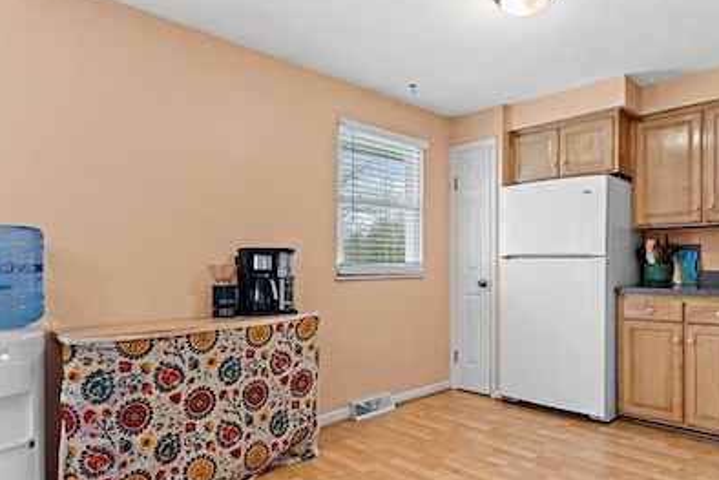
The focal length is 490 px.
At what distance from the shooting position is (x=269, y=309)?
9.21 feet

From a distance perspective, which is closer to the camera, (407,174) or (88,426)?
(88,426)

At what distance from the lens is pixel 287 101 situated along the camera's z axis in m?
3.24

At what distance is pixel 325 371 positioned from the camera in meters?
3.33

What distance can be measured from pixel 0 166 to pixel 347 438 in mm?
2226

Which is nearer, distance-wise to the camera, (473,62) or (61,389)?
(61,389)

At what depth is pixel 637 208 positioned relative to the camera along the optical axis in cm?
337

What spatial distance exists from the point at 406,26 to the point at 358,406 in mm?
2434

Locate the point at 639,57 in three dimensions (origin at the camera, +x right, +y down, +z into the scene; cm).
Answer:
(173, -112, 288)

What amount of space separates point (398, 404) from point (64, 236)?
7.99 feet

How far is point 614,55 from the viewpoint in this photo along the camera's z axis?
9.43 feet

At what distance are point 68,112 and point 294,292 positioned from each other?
4.86 ft

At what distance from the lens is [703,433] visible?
9.18 ft

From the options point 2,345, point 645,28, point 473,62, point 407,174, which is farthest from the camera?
point 407,174

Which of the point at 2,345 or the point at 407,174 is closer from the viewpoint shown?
the point at 2,345

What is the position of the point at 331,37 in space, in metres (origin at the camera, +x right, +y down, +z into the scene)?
(-0.13, -1.13, 2.87)

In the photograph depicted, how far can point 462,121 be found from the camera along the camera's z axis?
4.21 meters

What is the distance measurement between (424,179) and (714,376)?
247 cm

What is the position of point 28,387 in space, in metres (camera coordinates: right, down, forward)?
(-1.26, 0.58, 2.07)

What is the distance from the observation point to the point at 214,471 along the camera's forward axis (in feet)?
7.90

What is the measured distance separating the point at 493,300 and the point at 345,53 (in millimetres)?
2153

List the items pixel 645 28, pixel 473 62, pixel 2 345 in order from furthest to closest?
1. pixel 473 62
2. pixel 645 28
3. pixel 2 345

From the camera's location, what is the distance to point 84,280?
2.45 m
